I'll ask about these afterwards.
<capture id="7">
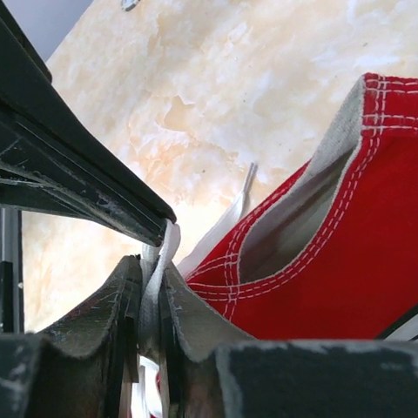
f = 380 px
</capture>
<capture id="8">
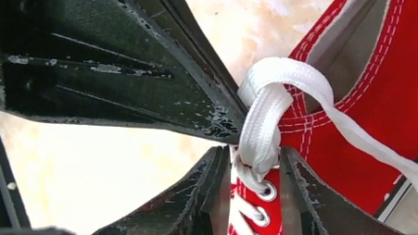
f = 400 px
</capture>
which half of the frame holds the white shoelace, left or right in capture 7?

left

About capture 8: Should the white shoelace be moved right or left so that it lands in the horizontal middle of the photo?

left

